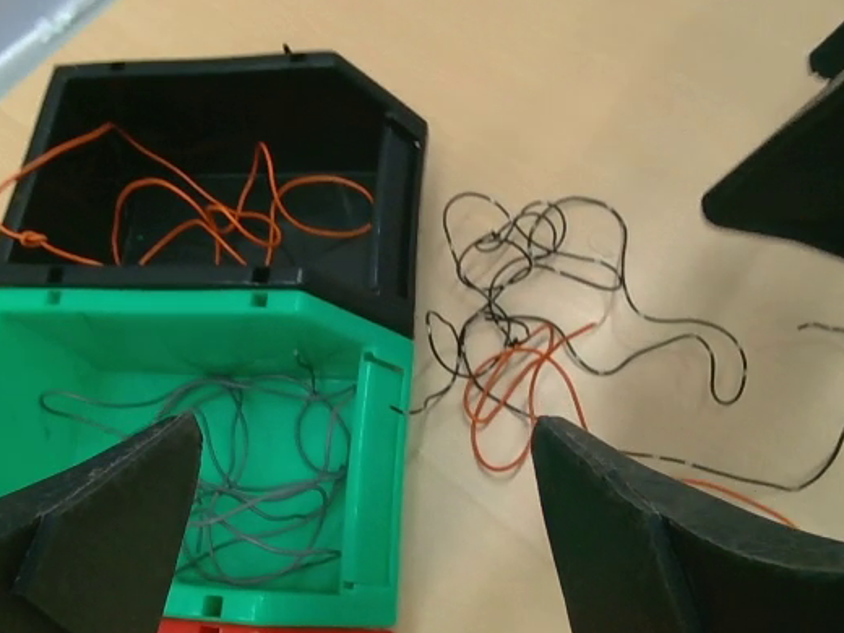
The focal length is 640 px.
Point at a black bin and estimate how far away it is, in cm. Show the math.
Pixel: (202, 114)
Endpoints: (28, 153), (418, 199)
Size in pixels = √((418 - 28)² + (199 - 153)²) = 393 px
Real size ≈ 17.8 cm
Distance = focal length · real size / size in pixels = 640 · 17.8 / 393 = 29.0 cm
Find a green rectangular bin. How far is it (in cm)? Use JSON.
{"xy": [101, 344], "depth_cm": 28.7}
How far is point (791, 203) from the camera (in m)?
0.176
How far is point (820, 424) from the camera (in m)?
0.278
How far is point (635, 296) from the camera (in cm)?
30.9
